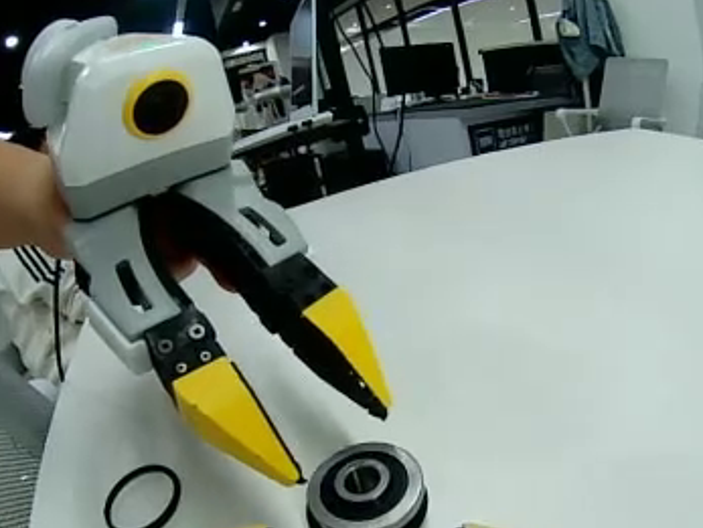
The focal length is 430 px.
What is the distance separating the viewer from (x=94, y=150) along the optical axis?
0.129 metres

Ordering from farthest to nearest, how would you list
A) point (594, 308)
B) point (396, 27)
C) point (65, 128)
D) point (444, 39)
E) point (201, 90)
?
1. point (396, 27)
2. point (444, 39)
3. point (594, 308)
4. point (201, 90)
5. point (65, 128)

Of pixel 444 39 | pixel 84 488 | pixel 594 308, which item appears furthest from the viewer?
pixel 444 39

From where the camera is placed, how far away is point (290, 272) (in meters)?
0.159

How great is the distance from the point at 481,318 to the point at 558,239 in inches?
5.39

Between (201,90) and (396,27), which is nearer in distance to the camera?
(201,90)

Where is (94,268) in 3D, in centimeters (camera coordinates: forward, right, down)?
(13.8, -9.4, -0.2)

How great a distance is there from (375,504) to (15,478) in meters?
0.241

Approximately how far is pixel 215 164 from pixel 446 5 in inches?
184.76

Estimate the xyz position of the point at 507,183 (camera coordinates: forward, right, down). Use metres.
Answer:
(0.521, 0.198, -0.108)

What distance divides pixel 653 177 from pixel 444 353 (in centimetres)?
46.1

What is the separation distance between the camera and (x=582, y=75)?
6.481 ft

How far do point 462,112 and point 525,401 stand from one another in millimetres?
2028

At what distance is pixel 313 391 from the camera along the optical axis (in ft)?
0.702

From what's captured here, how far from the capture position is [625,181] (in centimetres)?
45.8

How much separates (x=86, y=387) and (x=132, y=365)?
20.2cm

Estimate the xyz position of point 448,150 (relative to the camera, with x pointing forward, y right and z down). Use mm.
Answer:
(2145, 498, -599)

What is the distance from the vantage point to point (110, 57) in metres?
0.120

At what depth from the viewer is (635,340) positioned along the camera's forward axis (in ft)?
0.622

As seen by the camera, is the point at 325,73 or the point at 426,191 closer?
the point at 426,191

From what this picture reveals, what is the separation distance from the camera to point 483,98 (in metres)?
2.341

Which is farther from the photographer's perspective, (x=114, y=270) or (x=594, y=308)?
(x=594, y=308)

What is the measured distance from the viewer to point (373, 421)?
18.2 cm
